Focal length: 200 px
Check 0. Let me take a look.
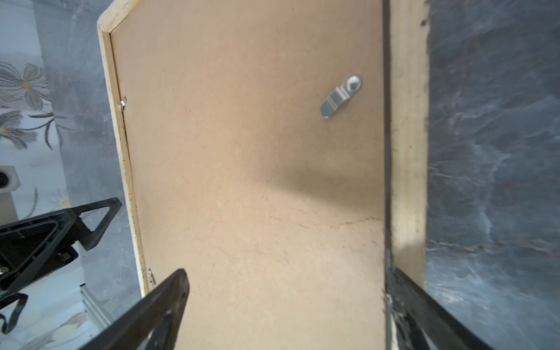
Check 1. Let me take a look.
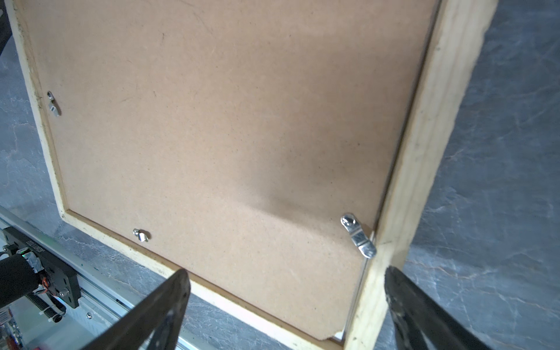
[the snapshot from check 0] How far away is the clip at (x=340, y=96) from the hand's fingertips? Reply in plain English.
I estimate 0.096 metres.
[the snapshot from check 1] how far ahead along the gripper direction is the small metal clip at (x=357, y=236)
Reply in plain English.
0.023 metres or so.
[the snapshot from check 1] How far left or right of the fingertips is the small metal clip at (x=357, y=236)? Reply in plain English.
Something like 0.042 metres to the right.
